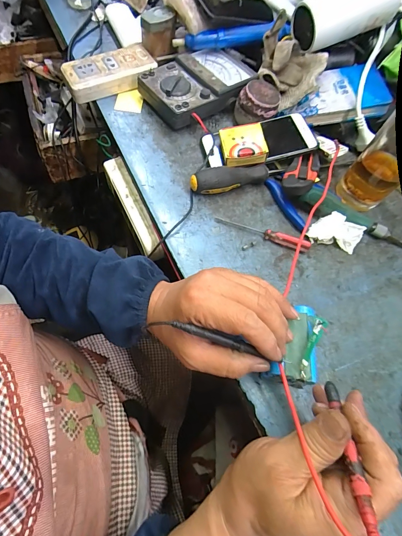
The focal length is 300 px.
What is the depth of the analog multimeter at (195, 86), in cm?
50.1
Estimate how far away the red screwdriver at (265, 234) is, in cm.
38.8
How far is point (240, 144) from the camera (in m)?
0.414
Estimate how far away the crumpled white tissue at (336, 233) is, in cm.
39.1
